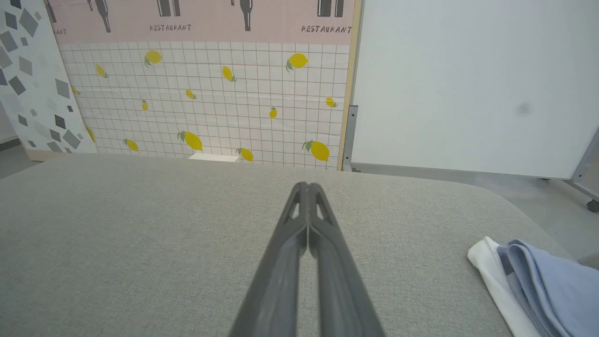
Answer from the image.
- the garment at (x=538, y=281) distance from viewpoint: 20.8 centimetres
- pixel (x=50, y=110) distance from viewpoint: 109.6 centimetres
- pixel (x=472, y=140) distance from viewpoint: 107.8 centimetres
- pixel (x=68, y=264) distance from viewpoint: 26.1 centimetres
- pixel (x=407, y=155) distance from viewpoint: 115.3 centimetres
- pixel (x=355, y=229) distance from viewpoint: 32.9 centimetres
